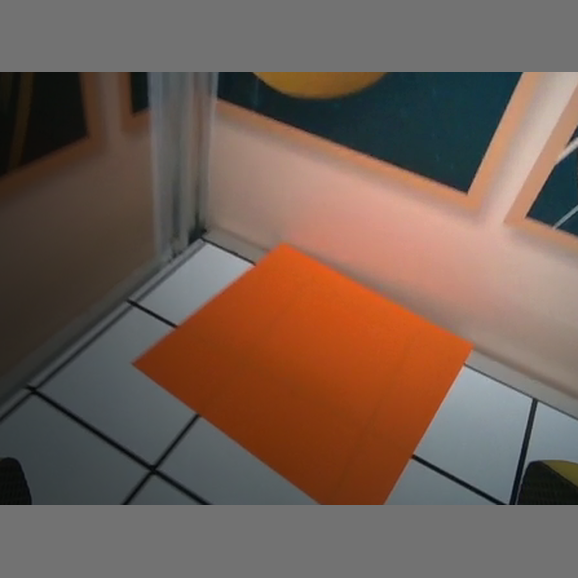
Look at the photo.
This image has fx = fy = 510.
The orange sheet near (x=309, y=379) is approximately 189mm in width.
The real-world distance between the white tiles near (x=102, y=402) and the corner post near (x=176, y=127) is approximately 224mm.
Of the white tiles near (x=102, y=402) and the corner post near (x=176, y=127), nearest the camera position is the white tiles.
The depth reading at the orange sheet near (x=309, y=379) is 371mm.
